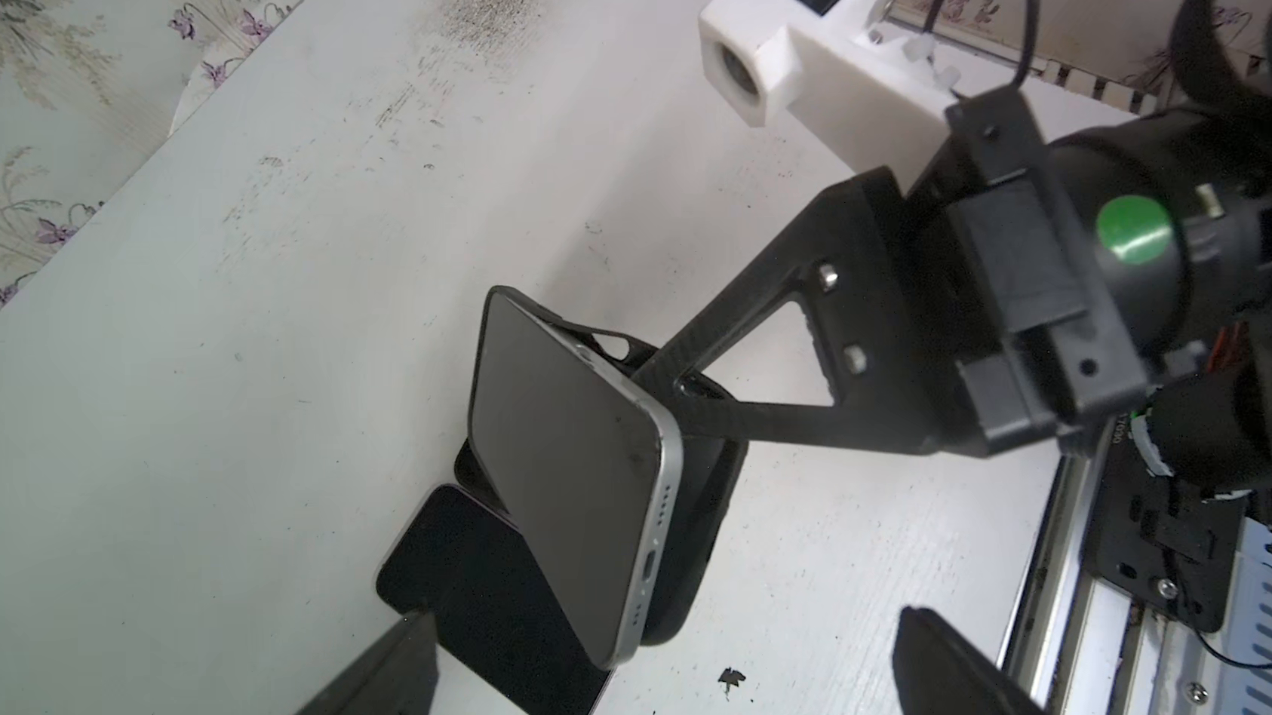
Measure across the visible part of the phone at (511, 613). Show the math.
Actual size ≈ 14.5 cm
Edge pixels: (406, 531), (604, 686)
Size in the image = sqrt((604 - 406)^2 + (686 - 531)^2) = 251 px
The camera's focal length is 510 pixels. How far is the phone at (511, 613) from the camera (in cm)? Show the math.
Depth = focal length * actual size / size in the image = 510 * 14.5 / 251 = 29.5 cm
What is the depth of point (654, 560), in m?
0.13
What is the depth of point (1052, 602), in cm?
29.4
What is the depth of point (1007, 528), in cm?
30.7
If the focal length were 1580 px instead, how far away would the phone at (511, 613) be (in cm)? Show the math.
Depth = focal length * actual size / size in the image = 1580 * 14.5 / 251 = 91.3 cm
